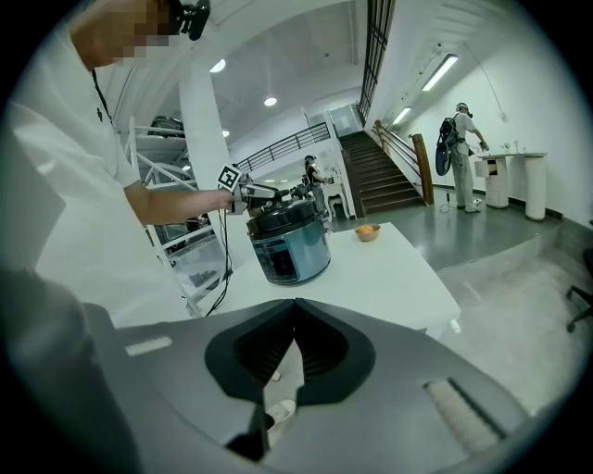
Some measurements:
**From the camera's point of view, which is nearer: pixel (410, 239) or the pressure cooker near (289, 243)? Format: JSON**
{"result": "pressure cooker near (289, 243)"}

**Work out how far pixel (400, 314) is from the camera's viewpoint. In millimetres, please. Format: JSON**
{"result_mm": 223}

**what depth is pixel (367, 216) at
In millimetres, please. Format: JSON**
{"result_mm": 2493}

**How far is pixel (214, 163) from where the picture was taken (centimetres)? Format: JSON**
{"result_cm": 96.1}

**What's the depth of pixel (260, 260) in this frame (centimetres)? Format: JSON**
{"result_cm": 40.6}

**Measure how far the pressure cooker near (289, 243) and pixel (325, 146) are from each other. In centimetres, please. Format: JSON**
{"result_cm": 674.2}

